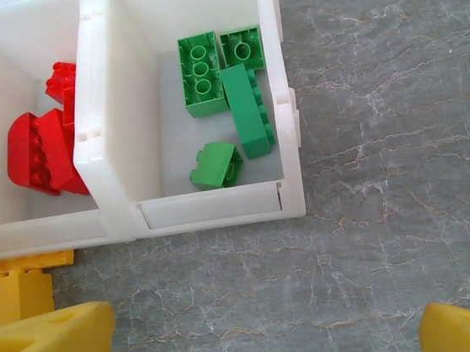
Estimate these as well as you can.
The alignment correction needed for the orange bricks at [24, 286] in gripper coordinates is 6.9 inches left and 3.5 inches down.
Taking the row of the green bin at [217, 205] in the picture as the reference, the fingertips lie below it.
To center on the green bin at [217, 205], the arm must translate left.
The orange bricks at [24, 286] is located 8.9 inches from the end effector's fingertips.
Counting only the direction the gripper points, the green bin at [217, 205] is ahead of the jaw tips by 4.7 inches.
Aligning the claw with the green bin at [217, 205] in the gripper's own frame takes 1.3 inches left and 1.0 inches down.
